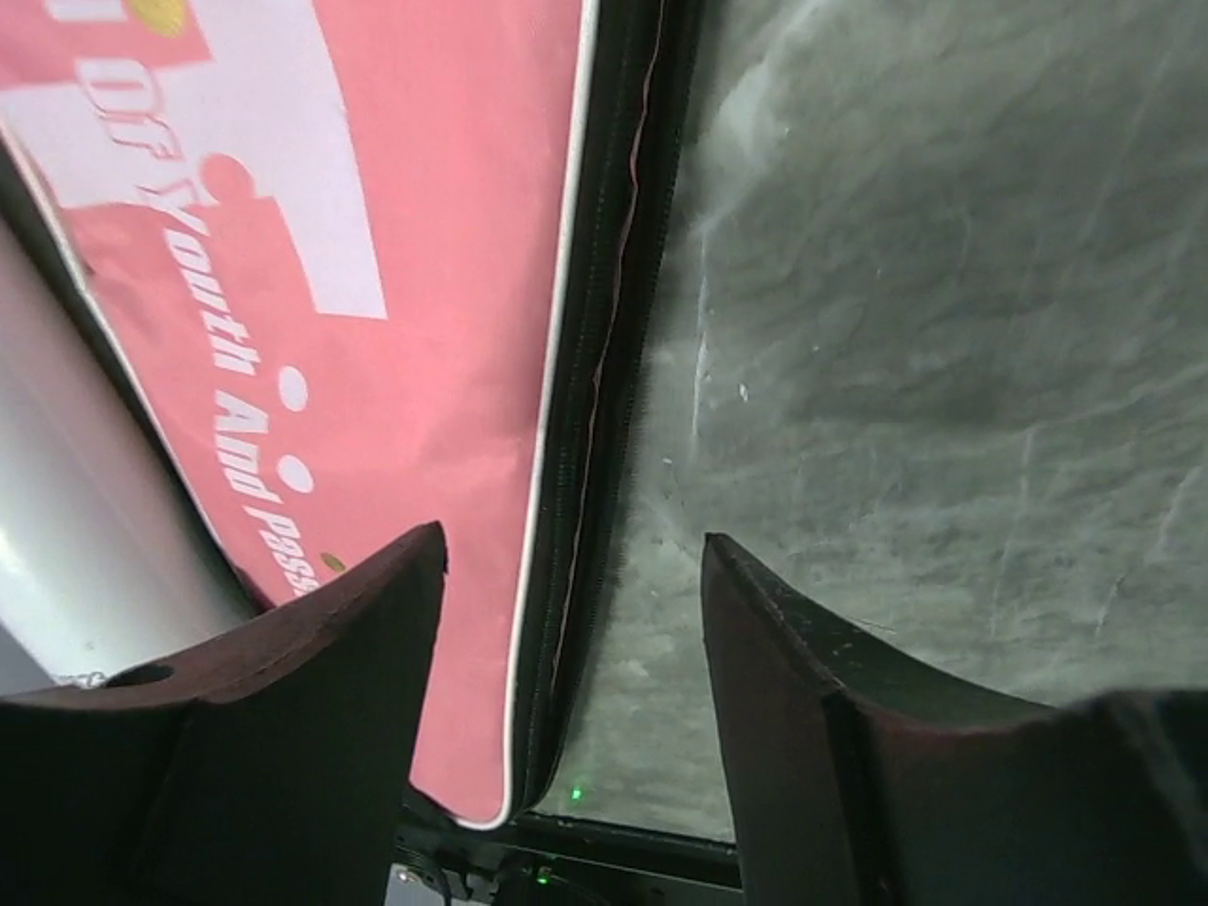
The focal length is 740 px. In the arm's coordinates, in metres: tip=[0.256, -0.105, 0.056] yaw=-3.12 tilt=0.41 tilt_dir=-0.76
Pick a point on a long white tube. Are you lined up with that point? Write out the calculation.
Long white tube: pixel (116, 584)
Where the gripper would land: (634, 429)
Error right in the image ≈ -0.161 m
Error up in the image ≈ -0.068 m
Image right, in the arm's axes = (cos(yaw), sin(yaw)) = (cos(-3.12), sin(-3.12)) = (-1.000, -0.022)
Image up, in the arm's axes = (-sin(yaw), cos(yaw)) = (0.022, -1.000)
Move = error right × image right + error up × image up = -0.161 × (-1.000, -0.022) + (-0.068) × (0.022, -1.000) = (0.160, 0.072) m
Goal = tip + move = (0.256, -0.105) + (0.160, 0.072) = (0.416, -0.033) m
Length of the move = √(0.160² + 0.072²) = 0.175 m
Lined up (within 0.02 m)? 0.175 ≥ 0.02, so no
